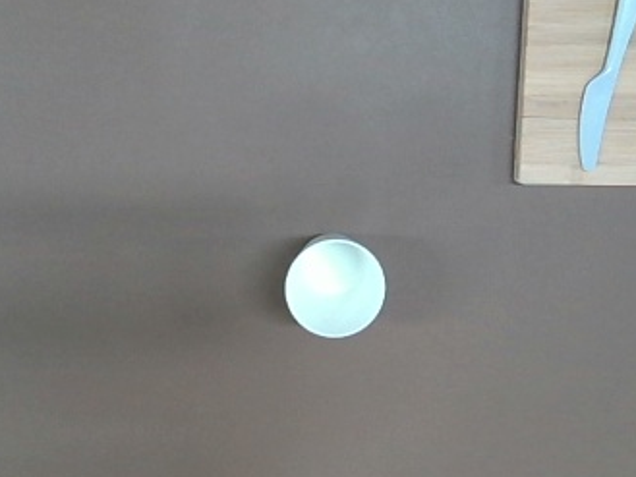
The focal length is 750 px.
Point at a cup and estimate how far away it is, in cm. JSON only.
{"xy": [333, 282], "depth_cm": 60.6}
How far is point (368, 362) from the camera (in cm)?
66.6
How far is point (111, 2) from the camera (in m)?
0.608
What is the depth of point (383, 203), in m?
0.639
